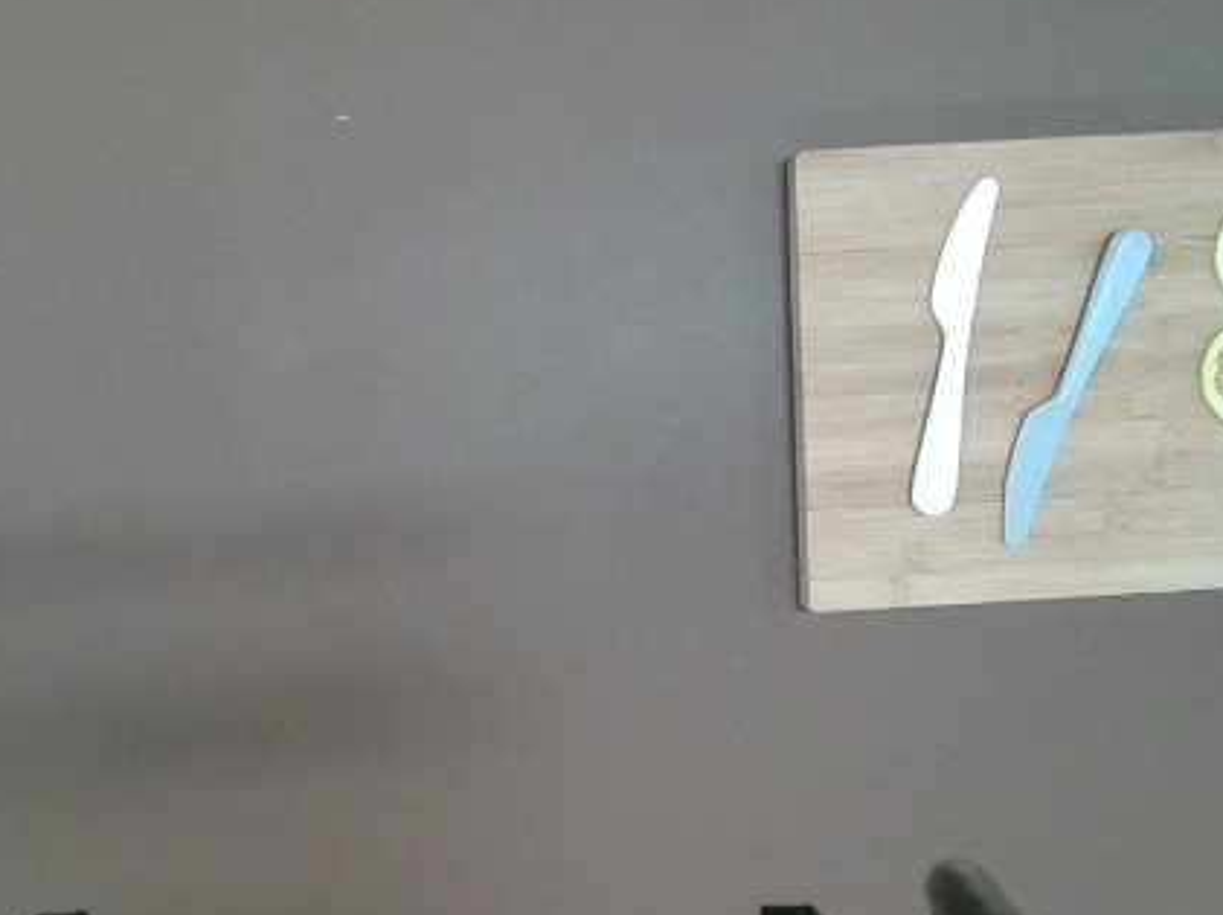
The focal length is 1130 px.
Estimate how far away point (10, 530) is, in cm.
58.9
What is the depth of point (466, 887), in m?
0.612
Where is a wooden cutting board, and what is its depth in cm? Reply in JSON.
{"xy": [1169, 498], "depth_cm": 58.0}
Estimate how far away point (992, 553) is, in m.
0.583
